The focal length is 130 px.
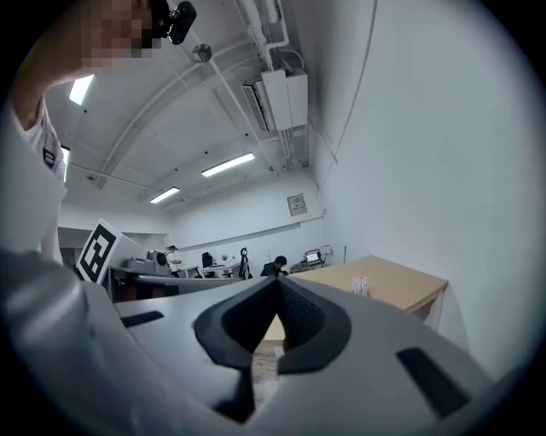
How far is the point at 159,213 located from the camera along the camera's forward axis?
3921 mm

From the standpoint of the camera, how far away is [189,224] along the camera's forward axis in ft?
13.584

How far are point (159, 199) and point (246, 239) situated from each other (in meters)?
2.767

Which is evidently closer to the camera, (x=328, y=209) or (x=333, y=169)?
(x=333, y=169)

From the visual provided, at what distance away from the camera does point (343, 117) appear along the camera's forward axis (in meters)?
1.000

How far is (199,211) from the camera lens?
13.369ft

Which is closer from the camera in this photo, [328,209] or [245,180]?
[328,209]

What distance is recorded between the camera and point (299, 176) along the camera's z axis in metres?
3.440

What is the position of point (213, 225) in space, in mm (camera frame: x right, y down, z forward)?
(-2012, 297, 3910)

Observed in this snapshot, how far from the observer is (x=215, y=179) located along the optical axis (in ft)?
11.408

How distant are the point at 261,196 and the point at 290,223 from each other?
3.709ft

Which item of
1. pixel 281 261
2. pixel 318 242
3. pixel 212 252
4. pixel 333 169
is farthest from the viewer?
pixel 212 252

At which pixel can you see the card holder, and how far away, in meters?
(359, 286), 0.597 meters

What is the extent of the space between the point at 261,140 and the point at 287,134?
22.21 inches

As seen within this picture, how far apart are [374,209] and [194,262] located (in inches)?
206.90

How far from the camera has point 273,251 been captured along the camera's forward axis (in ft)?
11.492

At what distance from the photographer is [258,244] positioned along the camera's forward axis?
3616 mm

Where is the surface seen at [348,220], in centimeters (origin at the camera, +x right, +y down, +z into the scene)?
(108.8, 6.1, 178.1)
